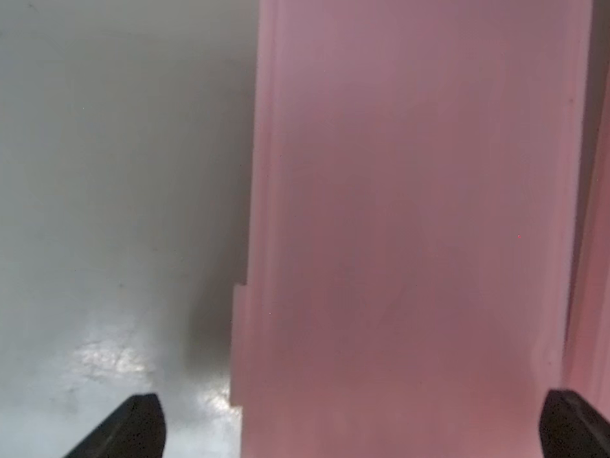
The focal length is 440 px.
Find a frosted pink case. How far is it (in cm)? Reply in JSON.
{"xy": [425, 10], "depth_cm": 9.7}
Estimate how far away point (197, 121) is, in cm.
10.4
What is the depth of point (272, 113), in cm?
9.3
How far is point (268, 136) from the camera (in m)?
0.094
